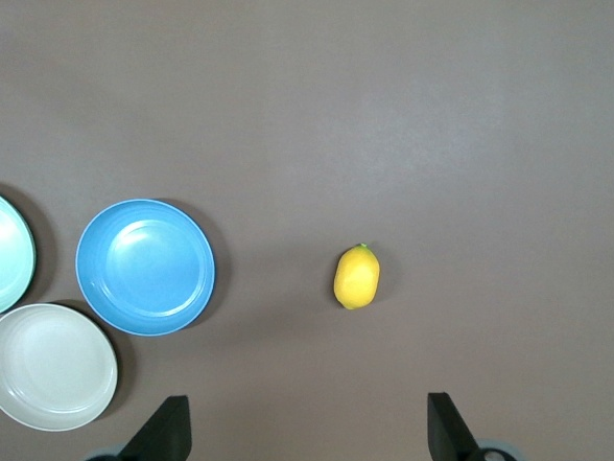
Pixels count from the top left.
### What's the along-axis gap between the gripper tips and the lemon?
Depth-wise, along the approach, the lemon lies in front of the fingers by 14.4 inches.

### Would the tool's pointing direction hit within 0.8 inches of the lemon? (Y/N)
N

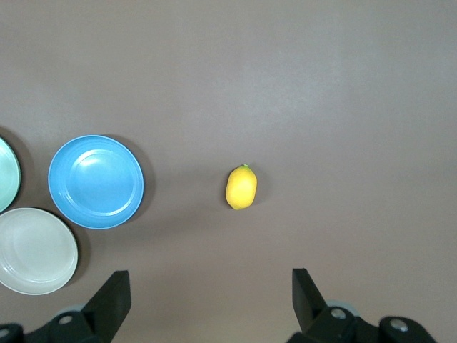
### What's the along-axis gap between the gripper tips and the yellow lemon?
Depth-wise, along the approach, the yellow lemon lies in front of the fingers by 14.2 inches.

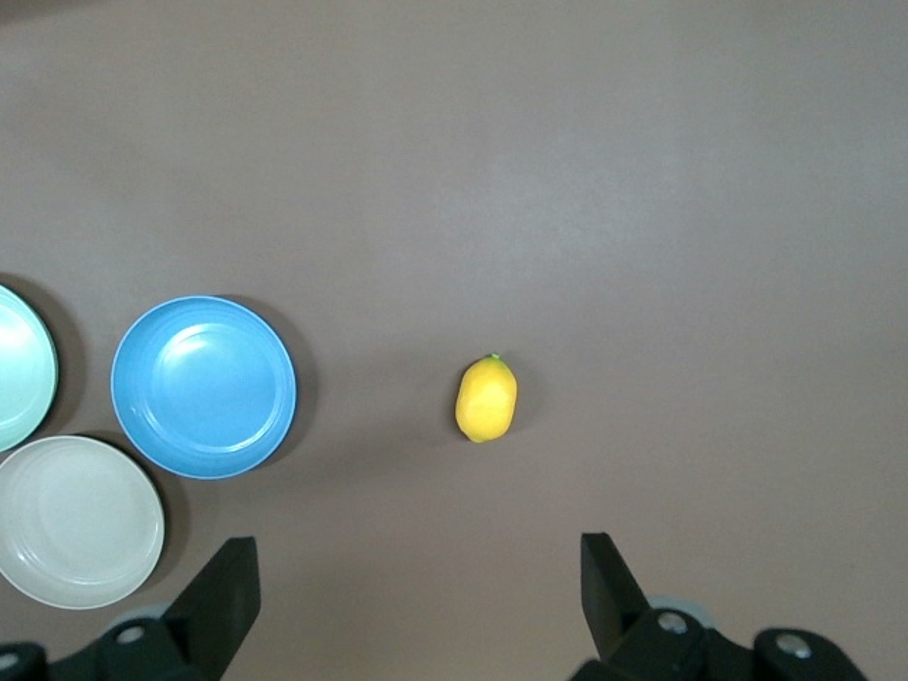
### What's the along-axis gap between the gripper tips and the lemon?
Depth-wise, along the approach, the lemon lies in front of the fingers by 14.5 inches.

